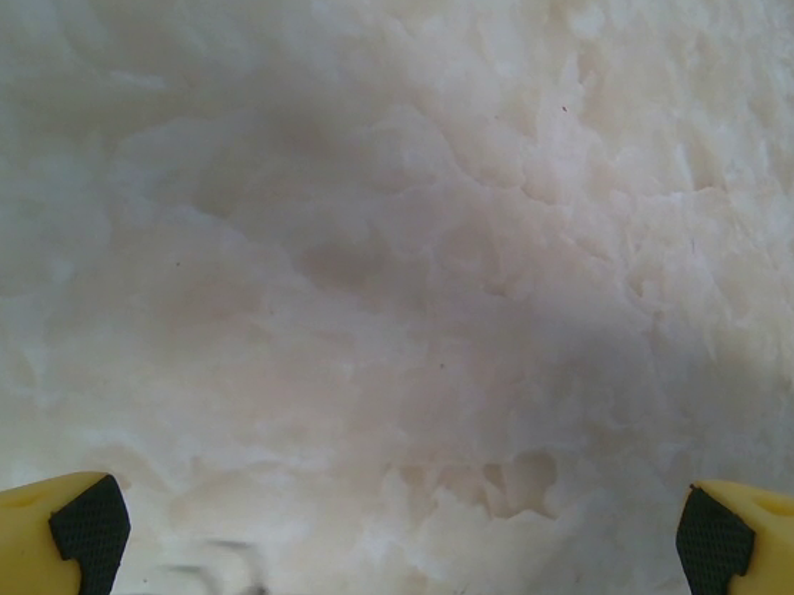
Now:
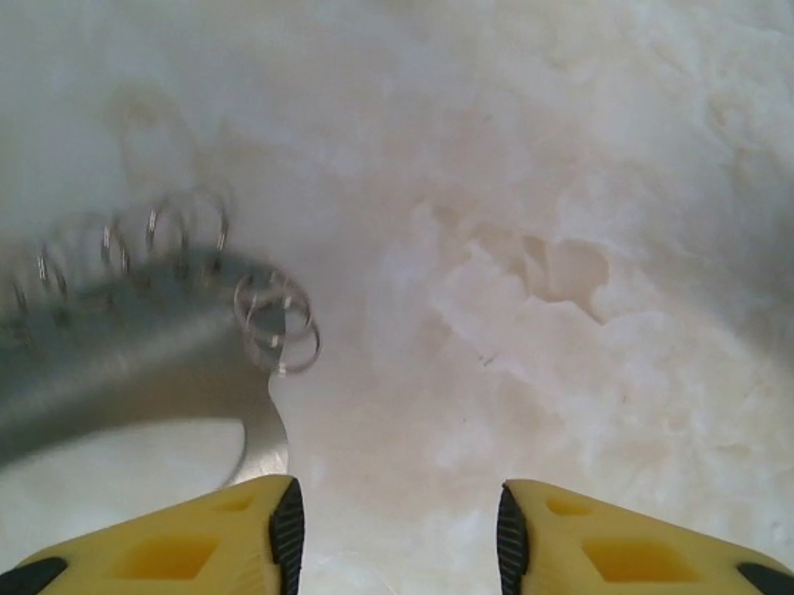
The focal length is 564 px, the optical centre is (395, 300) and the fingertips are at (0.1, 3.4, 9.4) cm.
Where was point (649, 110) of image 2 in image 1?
[579, 305]
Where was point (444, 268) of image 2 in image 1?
[416, 524]
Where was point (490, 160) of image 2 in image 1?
[446, 406]
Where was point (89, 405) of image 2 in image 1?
out of view
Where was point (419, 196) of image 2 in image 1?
[386, 464]
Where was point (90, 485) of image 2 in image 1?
out of view
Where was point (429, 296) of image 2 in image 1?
[405, 554]
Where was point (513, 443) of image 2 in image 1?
out of view
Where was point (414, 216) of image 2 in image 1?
[384, 485]
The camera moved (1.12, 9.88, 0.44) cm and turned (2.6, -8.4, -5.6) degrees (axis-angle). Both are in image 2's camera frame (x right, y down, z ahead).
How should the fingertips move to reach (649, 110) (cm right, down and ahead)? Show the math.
Match in image 1: (579, 305)
Lens distortion: small
Corrected for the turn = (579, 305) rotated by (-2.6, 8.4, 5.6) degrees = (673, 355)
Shift in y = 355 − 110 = 245 px
Pixels from centre = 355 − 300 = 55 px
Depth = (focal length × move down − pixels from centre × move ahead) / shift = (564 × 9.88 − 55 × 0.44) / 245 = (5572.32 − 24.2) / 245 = 5548.12 / 245 = 22.6 cm
Right of the camera = (x − centre x) × depth / focal length = (649 − 395) × 22.6 / 564 = 10.2 cm
Down from the camera = (y − centre y) × depth / focal length = (110 − 300) × 22.6 / 564 = -7.6 cm
From the fingertips = (right, down, depth) − fingertips = (10.2, -7.6, 22.6) − (0.1, 3.4, 9.4) = (10.1, -11.0, 13.2) cm
Would the fingertips close on that exact spot? no
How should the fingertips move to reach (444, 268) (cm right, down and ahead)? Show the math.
Match in image 1: (416, 524)
Lens distortion: small
Corrected for the turn = (416, 524) rotated by (-2.6, 8.4, 5.6) degrees = (477, 563)
Shift in y = 563 − 268 = 295 px
Pixels from centre = 563 − 300 = 263 px
Depth = (focal length × move down − pixels from centre × move ahead) / shift = (564 × 9.88 − 263 × 0.44) / 295 = (5572.32 − 115.72) / 295 = 5456.6 / 295 = 18.5 cm
Right of the camera = (x − centre x) × depth / focal length = (444 − 395) × 18.5 / 564 = 1.6 cm
Down from the camera = (y − centre y) × depth / focal length = (268 − 300) × 18.5 / 564 = -1.0 cm
From the fingertips = (right, down, depth) − fingertips = (1.6, -1.0, 18.5) − (0.1, 3.4, 9.4) = (1.5, -4.4, 9.1) cm
Would the fingertips close on that exact spot? no
